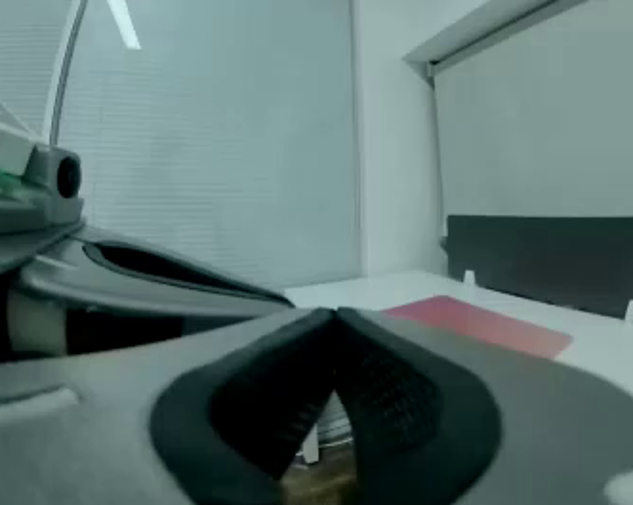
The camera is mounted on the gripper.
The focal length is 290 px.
The z-distance from the camera to the spot at x=363, y=122 is 1138 millimetres.
In camera coordinates, the spot at x=199, y=323 has a depth of 97 millimetres.
From the viewpoint of this photo, the spot at x=309, y=50 is 1026 millimetres away.
The spot at x=462, y=109 sits 1071 millimetres from the camera.
Comparing the spot at x=447, y=174 and the spot at x=134, y=199, the more distant object is the spot at x=447, y=174.
The spot at x=359, y=96 sits 1120 millimetres from the camera.
